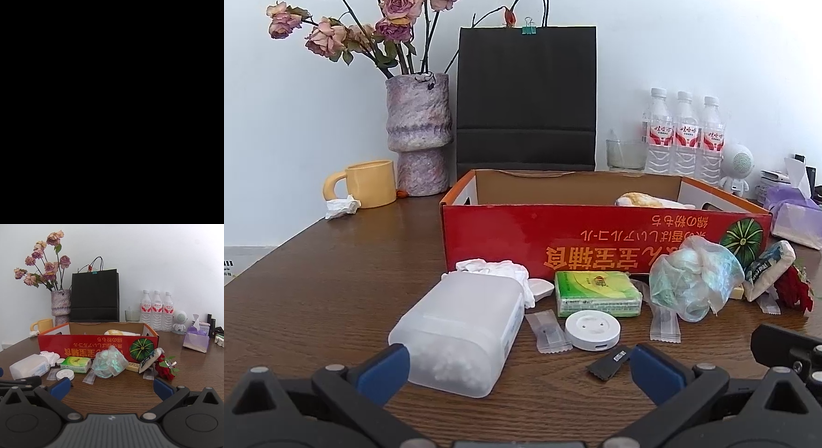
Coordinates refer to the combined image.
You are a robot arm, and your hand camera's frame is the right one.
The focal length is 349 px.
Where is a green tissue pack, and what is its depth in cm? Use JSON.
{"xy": [597, 293], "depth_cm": 26.7}
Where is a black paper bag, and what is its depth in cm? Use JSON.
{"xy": [525, 98], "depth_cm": 57.7}
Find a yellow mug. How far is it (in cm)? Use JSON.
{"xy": [369, 184], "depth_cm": 57.9}
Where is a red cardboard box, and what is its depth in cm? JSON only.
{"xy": [569, 238], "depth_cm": 29.5}
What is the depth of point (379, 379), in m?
0.10
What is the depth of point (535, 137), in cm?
60.1
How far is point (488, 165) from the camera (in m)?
0.62
